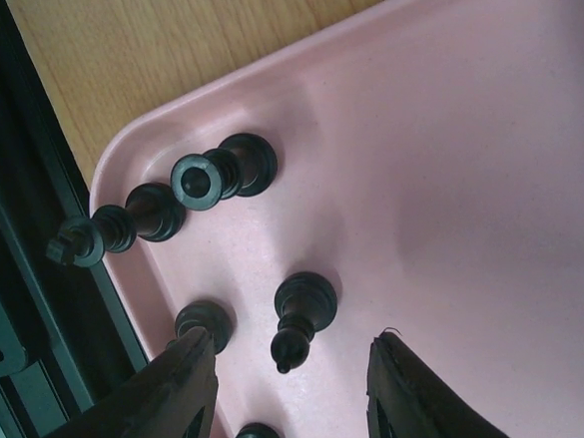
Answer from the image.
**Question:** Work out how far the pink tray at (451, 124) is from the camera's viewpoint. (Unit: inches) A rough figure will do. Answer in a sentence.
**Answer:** The depth is 4 in.

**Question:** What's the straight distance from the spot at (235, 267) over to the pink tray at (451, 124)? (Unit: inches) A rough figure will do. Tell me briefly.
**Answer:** Straight line: 3 in.

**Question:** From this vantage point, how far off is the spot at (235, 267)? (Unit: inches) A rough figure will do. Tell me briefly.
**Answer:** Somewhere near 5 in.

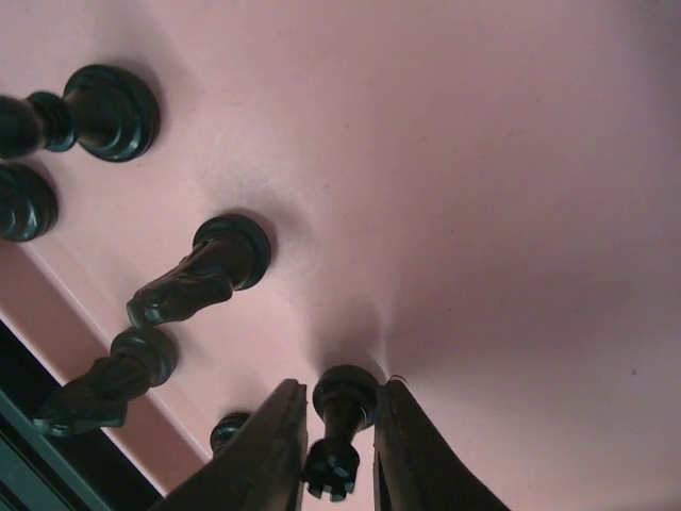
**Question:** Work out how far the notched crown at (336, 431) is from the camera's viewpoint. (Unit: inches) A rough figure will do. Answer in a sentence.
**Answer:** The depth is 4 in.

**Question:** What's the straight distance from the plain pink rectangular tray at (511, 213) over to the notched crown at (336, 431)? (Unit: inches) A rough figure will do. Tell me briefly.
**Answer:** Straight line: 2 in.

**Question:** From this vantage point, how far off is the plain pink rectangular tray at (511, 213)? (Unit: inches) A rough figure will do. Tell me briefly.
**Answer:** Somewhere near 3 in.

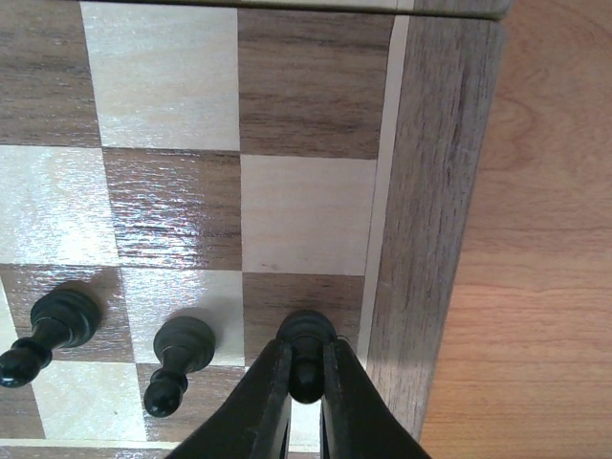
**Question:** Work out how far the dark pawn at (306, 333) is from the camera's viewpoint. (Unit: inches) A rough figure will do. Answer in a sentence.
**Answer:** The depth is 4 in.

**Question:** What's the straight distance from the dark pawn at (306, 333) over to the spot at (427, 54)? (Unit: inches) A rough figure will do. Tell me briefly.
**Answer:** Straight line: 3 in.

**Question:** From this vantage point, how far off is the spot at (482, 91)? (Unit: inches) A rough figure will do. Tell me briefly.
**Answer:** Somewhere near 3 in.

